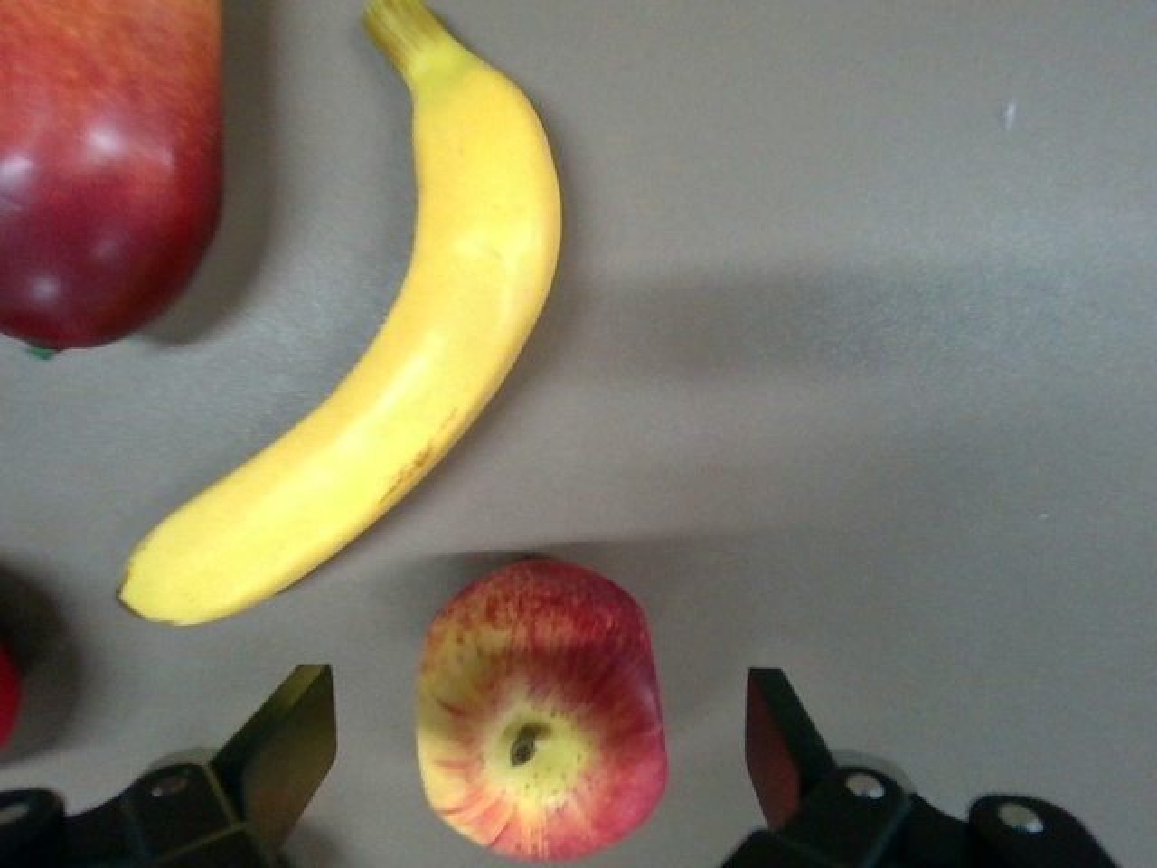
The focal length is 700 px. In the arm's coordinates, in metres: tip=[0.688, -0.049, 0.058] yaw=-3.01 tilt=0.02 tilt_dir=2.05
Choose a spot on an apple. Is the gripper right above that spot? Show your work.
Apple: at (543, 709)
Going straight down, the gripper lands at: (540, 705)
Offset right in the image ~ 0.001 m
Offset up in the image ~ -0.001 m
Image right, in the arm's axes = (cos(yaw), sin(yaw)) = (cos(-3.01), sin(-3.01)) = (-0.991, -0.131)
Image up, in the arm's axes = (-sin(yaw), cos(yaw)) = (0.131, -0.991)
Move = offset right * image right + offset up * image up = 0.001 * (-0.991, -0.131) + (-0.001) * (0.131, -0.991) = (-0.001, 0.001) m
Target = tip + move = (0.688, -0.049) + (-0.001, 0.001) = (0.687, -0.048) m
Distance to move = sqrt((-0.001)**2 + 0.001**2) = 0.001 m
Lined up (within 0.02 m)? 0.001 < 0.02, so yes
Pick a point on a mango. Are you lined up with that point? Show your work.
Mango: at (102, 163)
Going straight down, the gripper lands at: (540, 705)
Offset right in the image ~ -0.097 m
Offset up in the image ~ 0.128 m
Image right, in the arm's axes = (cos(yaw), sin(yaw)) = (cos(-3.01), sin(-3.01)) = (-0.991, -0.131)
Image up, in the arm's axes = (-sin(yaw), cos(yaw)) = (0.131, -0.991)
Move = offset right * image right + offset up * image up = -0.097 * (-0.991, -0.131) + 0.128 * (0.131, -0.991) = (0.113, -0.114) m
Target = tip + move = (0.688, -0.049) + (0.113, -0.114) = (0.801, -0.163) m
Distance to move = sqrt(0.113**2 + (-0.114)**2) = 0.161 m
Lined up (within 0.02 m)? 0.161 >= 0.02, so no
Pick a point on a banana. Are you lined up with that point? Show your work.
Banana: at (389, 380)
Going straight down, the gripper lands at: (540, 705)
Offset right in the image ~ -0.037 m
Offset up in the image ~ 0.077 m
Image right, in the arm's axes = (cos(yaw), sin(yaw)) = (cos(-3.01), sin(-3.01)) = (-0.991, -0.131)
Image up, in the arm's axes = (-sin(yaw), cos(yaw)) = (0.131, -0.991)
Move = offset right * image right + offset up * image up = -0.037 * (-0.991, -0.131) + 0.077 * (0.131, -0.991) = (0.047, -0.071) m
Target = tip + move = (0.688, -0.049) + (0.047, -0.071) = (0.735, -0.120) m
Distance to move = sqrt(0.047**2 + (-0.071)**2) = 0.085 m
Lined up (within 0.02 m)? 0.085 >= 0.02, so no
